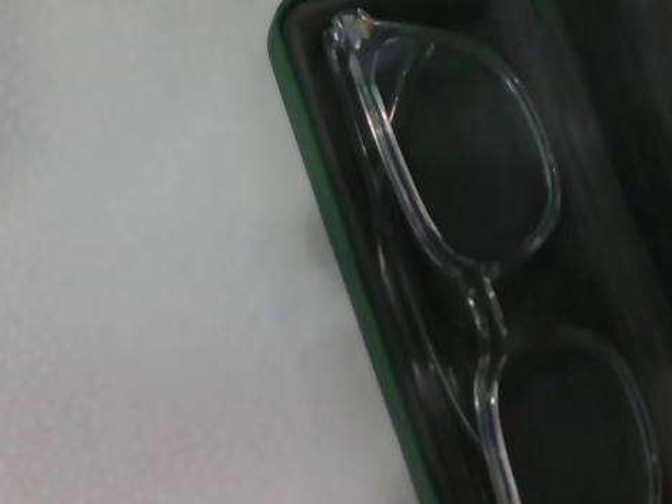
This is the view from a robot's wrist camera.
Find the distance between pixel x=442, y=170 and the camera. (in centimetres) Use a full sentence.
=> Measured from the camera, pixel x=442, y=170 is 20 centimetres away.
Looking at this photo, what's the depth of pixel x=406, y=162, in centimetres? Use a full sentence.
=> Pixel x=406, y=162 lies at roughly 20 centimetres from the camera.
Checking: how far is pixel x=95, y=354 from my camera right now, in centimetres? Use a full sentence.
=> The image puts pixel x=95, y=354 at a depth of 19 centimetres.
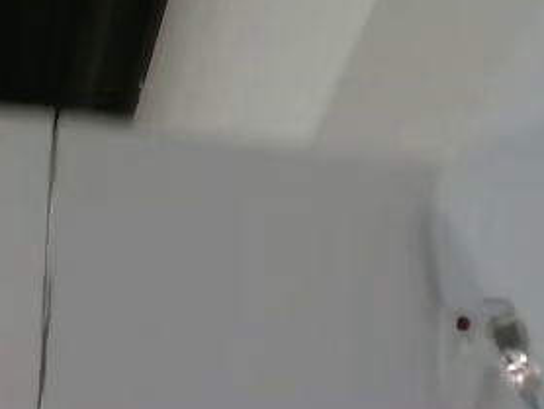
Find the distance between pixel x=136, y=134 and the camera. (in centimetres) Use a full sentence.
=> Measured from the camera, pixel x=136, y=134 is 104 centimetres away.
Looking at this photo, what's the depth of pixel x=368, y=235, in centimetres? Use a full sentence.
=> Pixel x=368, y=235 lies at roughly 105 centimetres from the camera.
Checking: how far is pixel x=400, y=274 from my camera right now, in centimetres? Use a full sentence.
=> The image puts pixel x=400, y=274 at a depth of 104 centimetres.
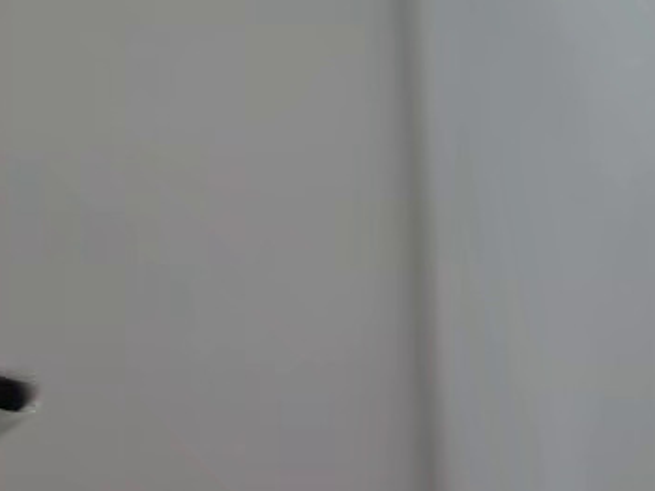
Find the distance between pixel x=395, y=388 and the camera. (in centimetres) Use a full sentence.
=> Measured from the camera, pixel x=395, y=388 is 95 centimetres away.
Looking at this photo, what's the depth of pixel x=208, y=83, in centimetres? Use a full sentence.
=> Pixel x=208, y=83 lies at roughly 91 centimetres from the camera.
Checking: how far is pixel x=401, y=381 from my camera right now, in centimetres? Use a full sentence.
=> The image puts pixel x=401, y=381 at a depth of 95 centimetres.
